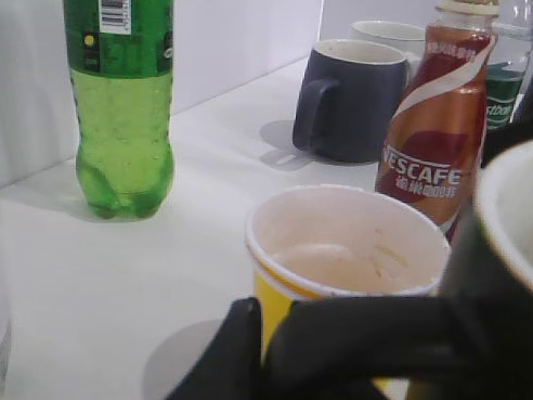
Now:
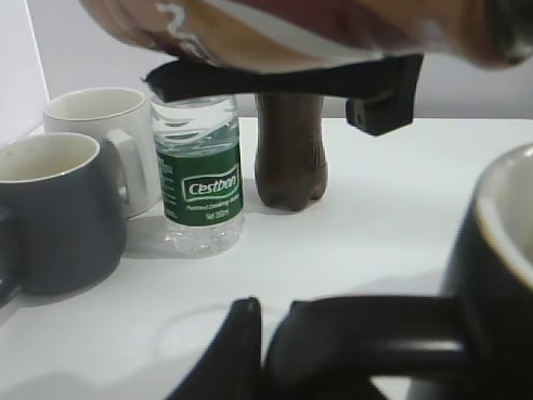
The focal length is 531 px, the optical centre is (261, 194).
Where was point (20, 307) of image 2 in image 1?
[314, 160]
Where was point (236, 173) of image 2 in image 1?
[512, 105]
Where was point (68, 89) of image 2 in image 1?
[337, 31]
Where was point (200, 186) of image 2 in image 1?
hidden
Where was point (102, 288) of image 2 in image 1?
[373, 167]
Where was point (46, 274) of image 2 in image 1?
[340, 140]
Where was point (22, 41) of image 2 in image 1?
out of view
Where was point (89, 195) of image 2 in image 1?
[391, 88]
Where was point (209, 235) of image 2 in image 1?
hidden
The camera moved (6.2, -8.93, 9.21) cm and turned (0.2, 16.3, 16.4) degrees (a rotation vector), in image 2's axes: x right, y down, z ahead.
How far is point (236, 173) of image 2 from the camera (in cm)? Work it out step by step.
In image 1: (512, 105)
Lens distortion: small
With the camera's turn undone = (512, 105) rotated by (-0.2, -16.3, -16.4) degrees = (316, 72)
Shift in y = 72 − 173 = -101 px
Pixels from centre = 72 − 194 = -122 px
Depth = (focal length × move down − pixels from centre × move ahead) / shift = (531 × (-8.93) − (-122) × 9.21) / (-101) = (-4741.83 − (-1123.62)) / (-101) = -3618.21 / (-101) = 35.8 cm
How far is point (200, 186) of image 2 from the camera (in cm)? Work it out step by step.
In image 1: hidden, so can't triangulate
Estimated depth ≈ 35.2 cm
